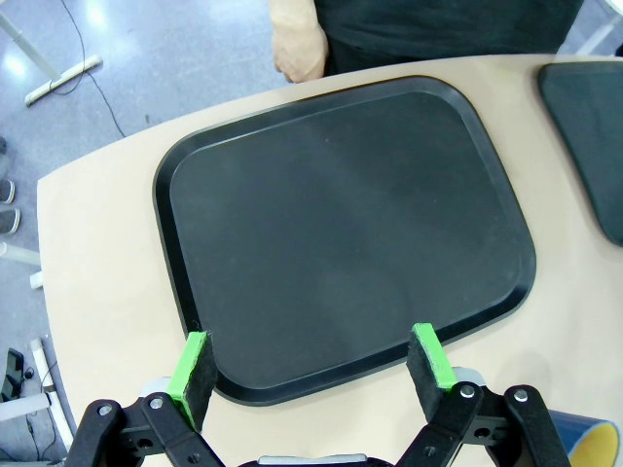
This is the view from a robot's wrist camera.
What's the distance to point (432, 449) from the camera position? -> Point (432, 449) has a depth from the camera of 7.2 cm.
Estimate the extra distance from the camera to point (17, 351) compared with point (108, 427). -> The depth of point (17, 351) minus the depth of point (108, 427) comes out to 101.2 cm.
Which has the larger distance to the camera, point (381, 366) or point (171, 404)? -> Of point (381, 366) and point (171, 404), the one sitting further away is point (381, 366).
